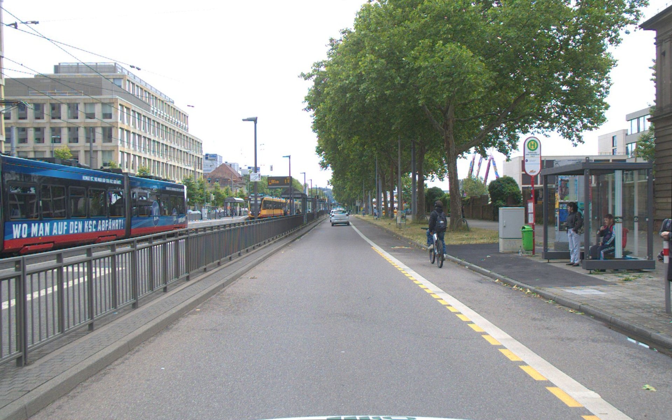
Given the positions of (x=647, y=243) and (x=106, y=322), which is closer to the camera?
(x=106, y=322)

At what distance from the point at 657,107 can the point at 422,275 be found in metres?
19.3

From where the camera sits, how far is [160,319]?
7.36 meters

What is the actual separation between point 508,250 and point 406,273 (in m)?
5.81

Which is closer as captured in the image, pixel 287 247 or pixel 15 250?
pixel 15 250

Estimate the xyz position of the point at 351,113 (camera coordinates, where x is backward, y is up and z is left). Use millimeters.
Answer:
(-28796, 4502, -538)

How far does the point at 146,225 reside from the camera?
103 feet

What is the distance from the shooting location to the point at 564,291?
1076cm

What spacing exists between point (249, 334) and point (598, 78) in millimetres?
33411

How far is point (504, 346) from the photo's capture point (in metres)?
6.67

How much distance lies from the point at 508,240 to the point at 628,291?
8545 mm

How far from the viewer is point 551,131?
124ft

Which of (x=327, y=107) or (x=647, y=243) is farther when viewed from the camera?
(x=327, y=107)

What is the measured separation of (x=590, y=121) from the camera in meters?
33.7

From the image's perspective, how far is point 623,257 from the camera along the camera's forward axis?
1306cm

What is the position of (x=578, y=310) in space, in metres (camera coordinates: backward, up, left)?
(-9.20, -1.61, -3.85)

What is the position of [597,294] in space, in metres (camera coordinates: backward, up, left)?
(-10.23, -1.51, -4.63)

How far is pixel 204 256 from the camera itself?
12.1 metres

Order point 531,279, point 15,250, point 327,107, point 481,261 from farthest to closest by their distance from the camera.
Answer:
point 327,107 > point 15,250 > point 481,261 > point 531,279

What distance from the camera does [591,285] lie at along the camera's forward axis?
11.3 meters

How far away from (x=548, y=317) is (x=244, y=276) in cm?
717

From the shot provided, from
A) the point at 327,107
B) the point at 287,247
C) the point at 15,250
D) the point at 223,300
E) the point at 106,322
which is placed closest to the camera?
the point at 106,322

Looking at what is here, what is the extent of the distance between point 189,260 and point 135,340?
4.64m
